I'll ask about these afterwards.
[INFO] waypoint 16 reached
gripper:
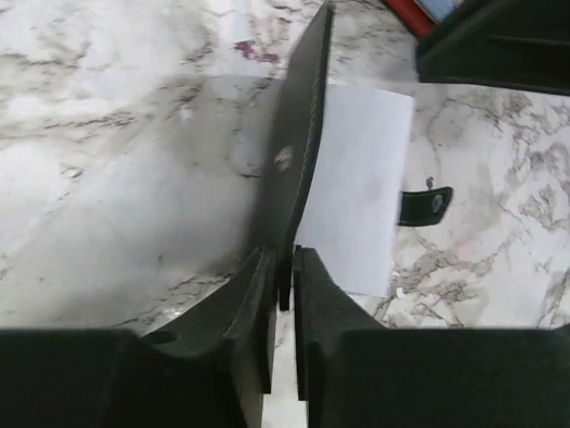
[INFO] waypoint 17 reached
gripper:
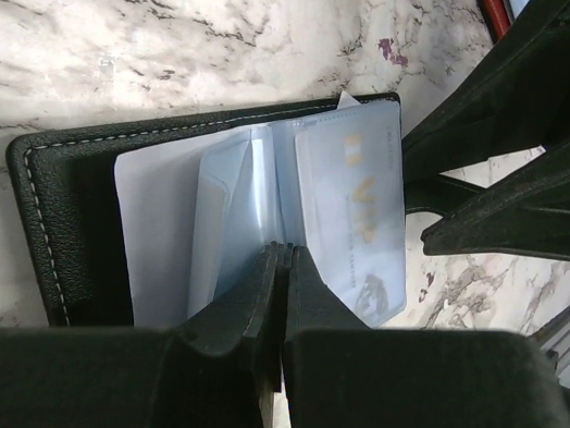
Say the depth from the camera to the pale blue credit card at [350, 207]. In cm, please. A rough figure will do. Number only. 16
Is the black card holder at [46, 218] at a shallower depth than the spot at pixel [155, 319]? Yes.
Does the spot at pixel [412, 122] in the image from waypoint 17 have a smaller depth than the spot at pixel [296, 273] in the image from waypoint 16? No.
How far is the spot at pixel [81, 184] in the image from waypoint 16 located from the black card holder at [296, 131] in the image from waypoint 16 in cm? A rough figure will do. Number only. 8
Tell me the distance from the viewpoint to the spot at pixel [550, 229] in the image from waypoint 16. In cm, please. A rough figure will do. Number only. 38
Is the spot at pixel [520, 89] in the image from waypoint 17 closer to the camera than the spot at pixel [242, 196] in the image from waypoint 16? Yes.
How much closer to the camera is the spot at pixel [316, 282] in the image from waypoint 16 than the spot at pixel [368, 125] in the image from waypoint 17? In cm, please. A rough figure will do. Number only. 6
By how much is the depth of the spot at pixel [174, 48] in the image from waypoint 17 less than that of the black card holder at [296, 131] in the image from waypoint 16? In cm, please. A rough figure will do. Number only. 4
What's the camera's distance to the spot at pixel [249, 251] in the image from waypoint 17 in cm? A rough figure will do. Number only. 14
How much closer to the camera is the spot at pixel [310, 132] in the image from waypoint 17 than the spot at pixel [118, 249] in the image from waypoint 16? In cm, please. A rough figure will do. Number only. 3
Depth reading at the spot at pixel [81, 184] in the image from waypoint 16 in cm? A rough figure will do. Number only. 16
